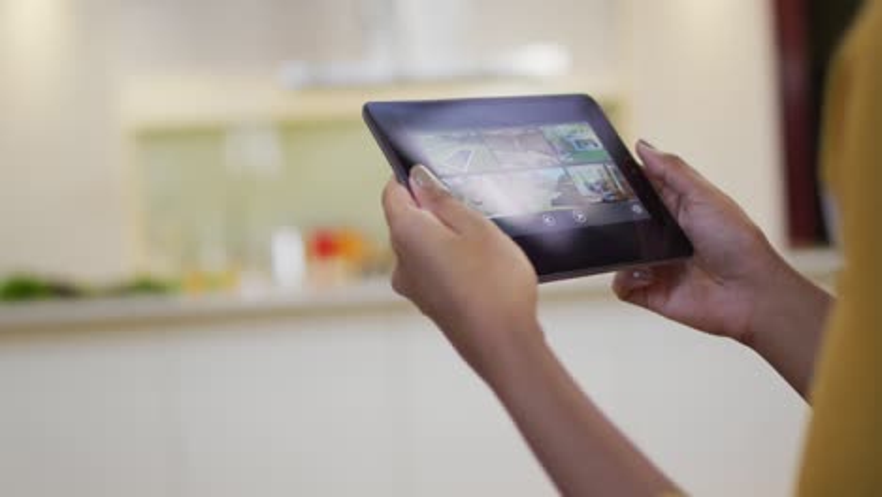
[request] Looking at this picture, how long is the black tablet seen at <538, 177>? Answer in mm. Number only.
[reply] 205
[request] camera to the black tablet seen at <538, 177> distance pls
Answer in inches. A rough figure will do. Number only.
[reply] 38
